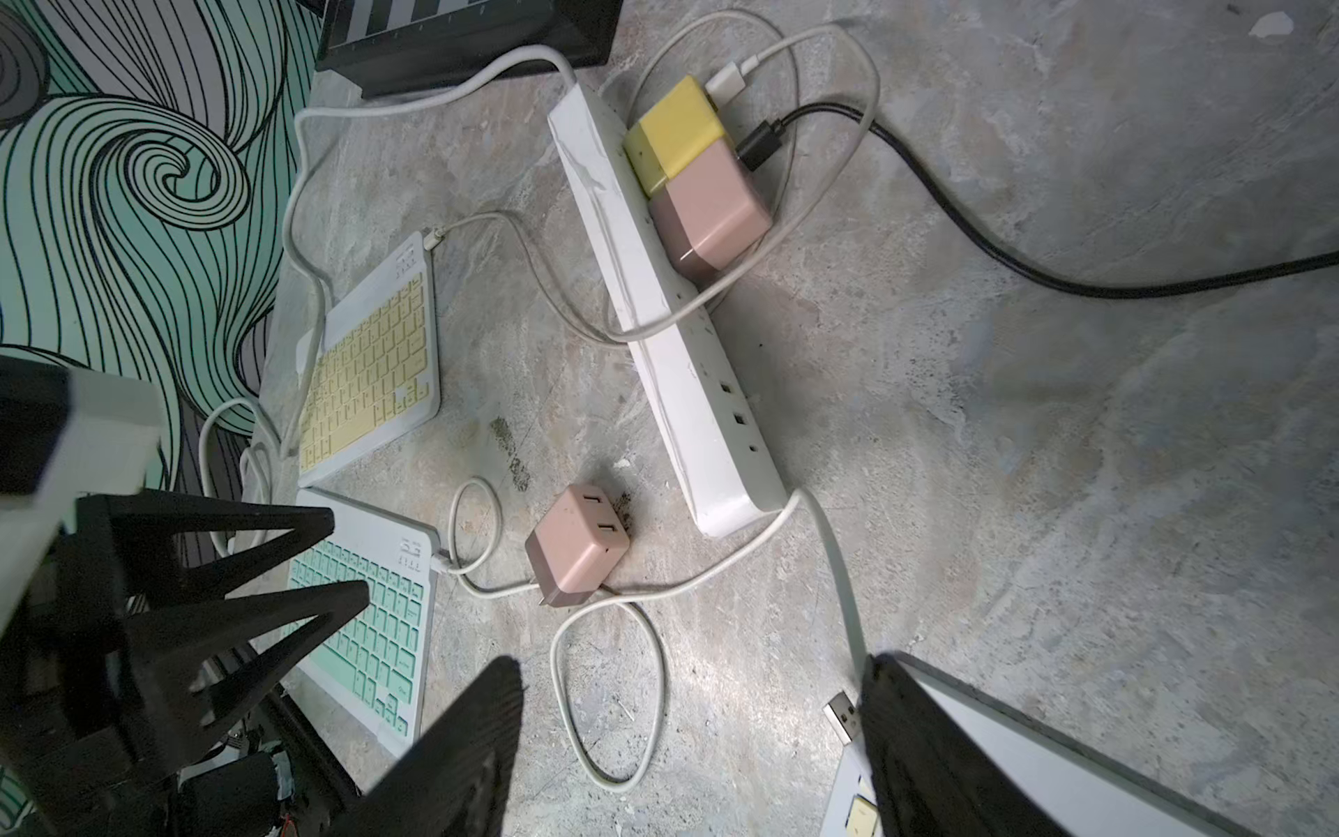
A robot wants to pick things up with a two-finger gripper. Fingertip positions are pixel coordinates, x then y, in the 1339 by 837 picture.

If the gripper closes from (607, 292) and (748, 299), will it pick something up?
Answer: Yes

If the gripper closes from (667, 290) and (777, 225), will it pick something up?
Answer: No

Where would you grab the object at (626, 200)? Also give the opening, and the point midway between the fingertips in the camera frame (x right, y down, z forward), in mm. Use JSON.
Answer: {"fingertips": [[603, 292], [739, 300]], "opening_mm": 80, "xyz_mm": [-8, -53, 224]}

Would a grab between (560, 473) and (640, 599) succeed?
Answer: Yes

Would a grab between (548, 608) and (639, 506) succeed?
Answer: Yes

